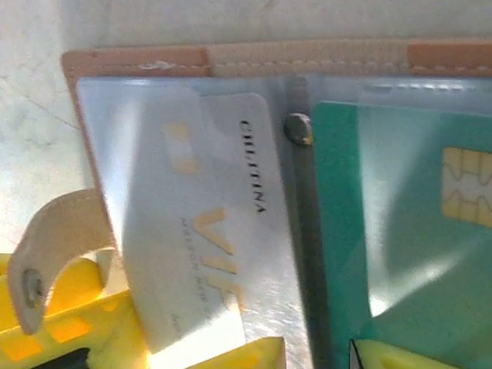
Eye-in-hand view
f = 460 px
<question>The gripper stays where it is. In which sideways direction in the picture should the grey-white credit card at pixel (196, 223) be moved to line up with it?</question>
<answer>right</answer>
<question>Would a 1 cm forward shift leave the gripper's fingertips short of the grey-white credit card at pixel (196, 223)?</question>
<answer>Yes.</answer>
